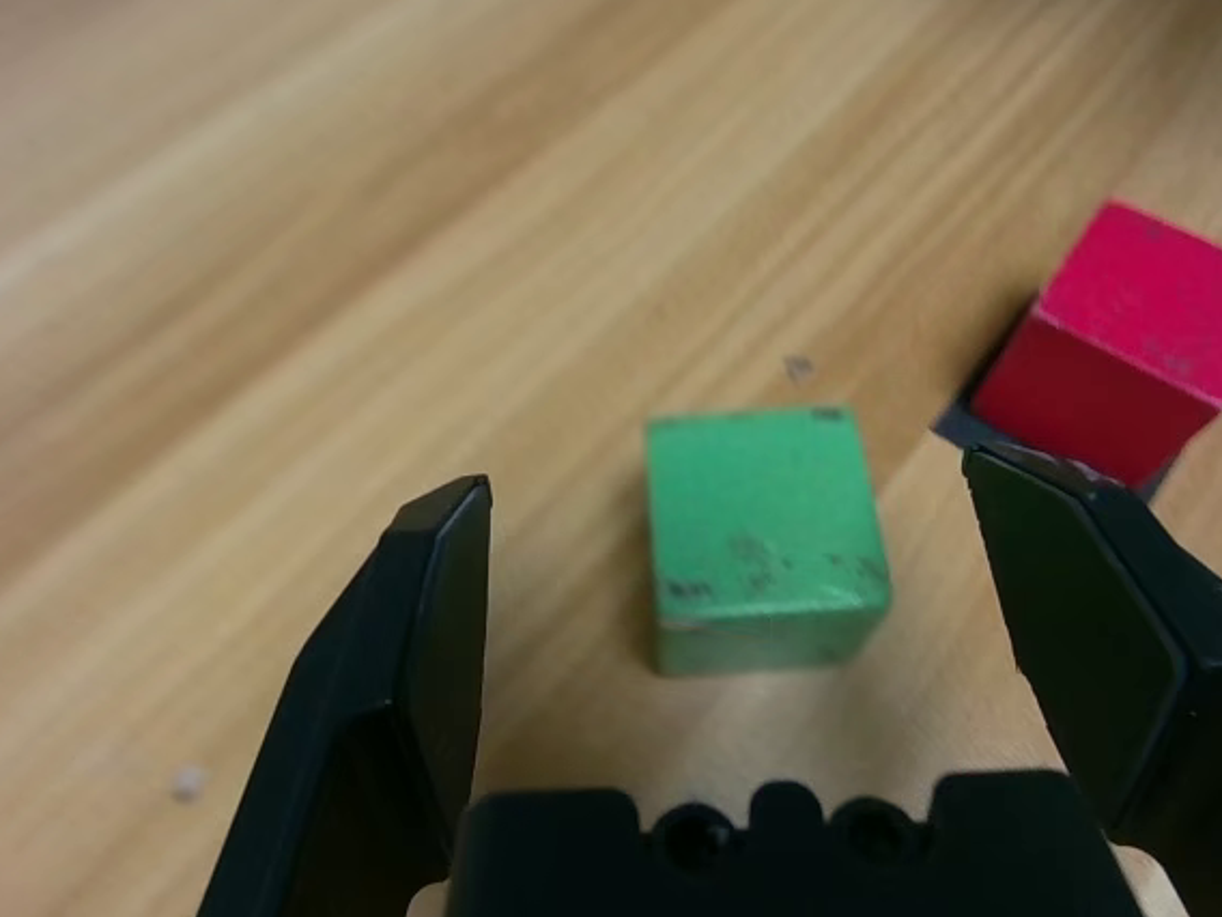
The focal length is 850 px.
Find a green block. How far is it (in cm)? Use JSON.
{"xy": [766, 539], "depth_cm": 14.5}
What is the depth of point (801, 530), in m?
0.145
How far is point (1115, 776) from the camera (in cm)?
8.6
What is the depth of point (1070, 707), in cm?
9.5
